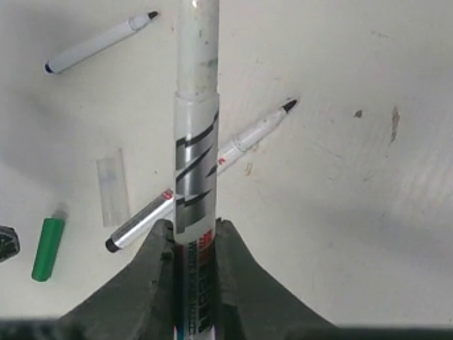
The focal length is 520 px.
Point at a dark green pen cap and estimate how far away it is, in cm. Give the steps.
Location: (54, 226)
Edges: (41, 280), (54, 218)
Size in the image = √((54 − 41)² + (280 − 218)²) = 63 px
Actual size ≈ 4.0 cm
Distance = focal length × actual size ÷ size in the image = 520 × 4.0 ÷ 63 = 33.0 cm
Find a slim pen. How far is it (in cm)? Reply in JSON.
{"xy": [197, 101], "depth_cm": 10.7}
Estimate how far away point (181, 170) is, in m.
0.114
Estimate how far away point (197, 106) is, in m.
0.108
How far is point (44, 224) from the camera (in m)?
0.321
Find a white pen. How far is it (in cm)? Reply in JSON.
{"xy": [71, 56], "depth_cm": 31.9}
